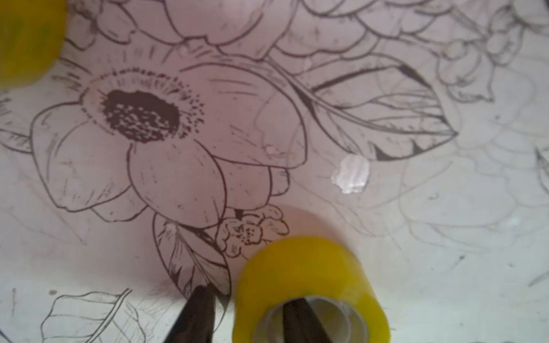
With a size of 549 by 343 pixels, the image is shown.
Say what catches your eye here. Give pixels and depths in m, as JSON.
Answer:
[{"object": "straddled roll", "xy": [310, 267], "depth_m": 0.084}]

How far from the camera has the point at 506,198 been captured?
91 millimetres

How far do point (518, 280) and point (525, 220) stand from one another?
2.3 centimetres

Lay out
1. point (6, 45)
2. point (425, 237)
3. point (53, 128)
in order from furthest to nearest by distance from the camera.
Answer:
point (425, 237) > point (53, 128) > point (6, 45)

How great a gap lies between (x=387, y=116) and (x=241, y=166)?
45mm

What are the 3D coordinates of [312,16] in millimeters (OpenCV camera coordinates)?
(10, -38, 68)

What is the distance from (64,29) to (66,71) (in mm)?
10

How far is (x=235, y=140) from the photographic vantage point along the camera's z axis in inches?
3.14

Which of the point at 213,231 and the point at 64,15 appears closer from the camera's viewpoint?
the point at 64,15

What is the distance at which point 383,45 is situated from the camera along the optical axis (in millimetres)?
72

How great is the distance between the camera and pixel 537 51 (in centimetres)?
7.5

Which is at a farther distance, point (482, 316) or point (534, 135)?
point (482, 316)

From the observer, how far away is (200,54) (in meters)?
0.070

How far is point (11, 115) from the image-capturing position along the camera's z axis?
73 millimetres

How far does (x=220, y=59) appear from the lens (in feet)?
0.233

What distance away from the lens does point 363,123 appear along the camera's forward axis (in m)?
0.080

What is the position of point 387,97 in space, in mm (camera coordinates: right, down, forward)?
(31, -20, 77)

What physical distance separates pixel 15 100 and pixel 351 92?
98mm
